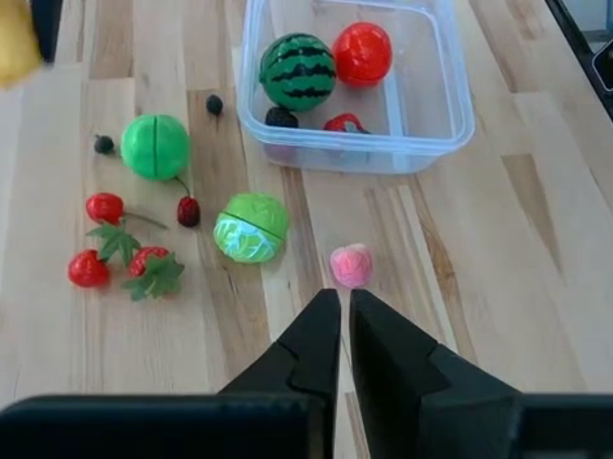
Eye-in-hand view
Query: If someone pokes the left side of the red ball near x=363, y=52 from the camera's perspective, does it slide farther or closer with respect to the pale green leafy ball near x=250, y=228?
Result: Farther.
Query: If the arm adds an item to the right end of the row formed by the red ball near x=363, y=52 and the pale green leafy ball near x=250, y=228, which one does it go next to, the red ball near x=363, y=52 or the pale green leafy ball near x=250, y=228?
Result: The red ball.
